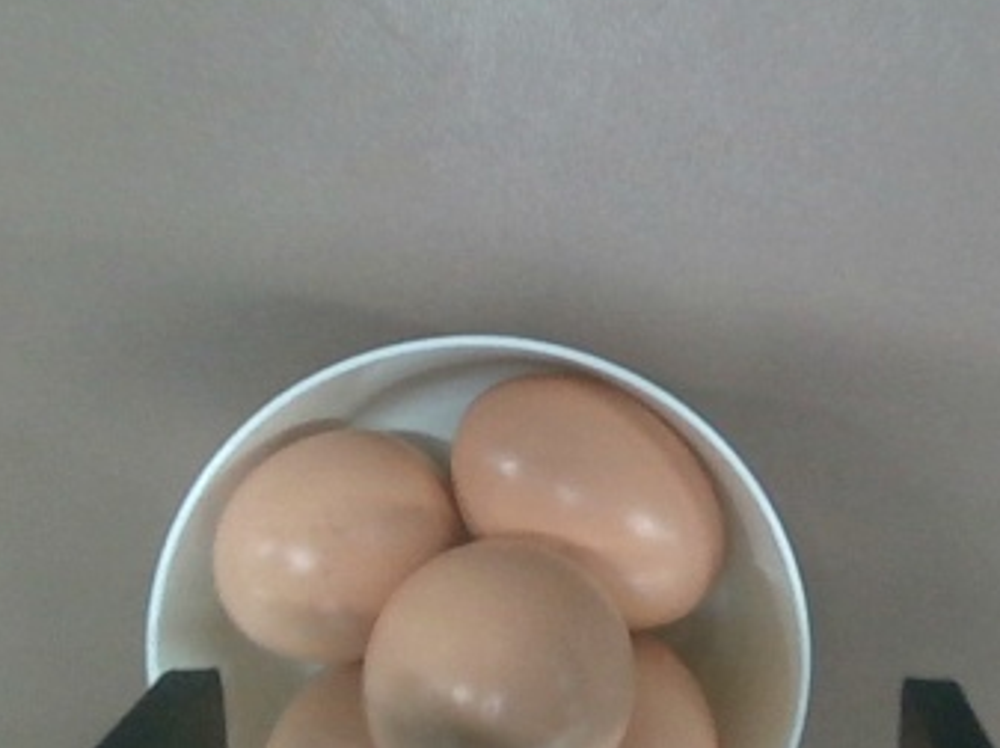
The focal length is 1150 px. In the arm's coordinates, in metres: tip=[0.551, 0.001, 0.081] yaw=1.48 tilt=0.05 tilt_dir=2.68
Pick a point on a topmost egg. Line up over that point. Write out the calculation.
Topmost egg: pixel (497, 675)
Going straight down, the gripper lands at: (575, 672)
Offset right in the picture ≈ -0.011 m
Offset up in the picture ≈ 0.001 m
Picture right, in the arm's axes = (cos(yaw), sin(yaw)) = (cos(1.48), sin(1.48)) = (0.091, 0.996)
Picture up, in the arm's axes = (-sin(yaw), cos(yaw)) = (-0.996, 0.091)
Move = offset right · picture right + offset up · picture up = -0.011 · (0.091, 0.996) + 0.001 · (-0.996, 0.091) = (-0.002, -0.011) m
Target = tip + move = (0.551, 0.001) + (-0.002, -0.011) = (0.549, -0.010) m
Length of the move = √((-0.002)² + (-0.011)²) = 0.011 m
Lined up already (within 0.02 m)? 0.011 < 0.02, so yes
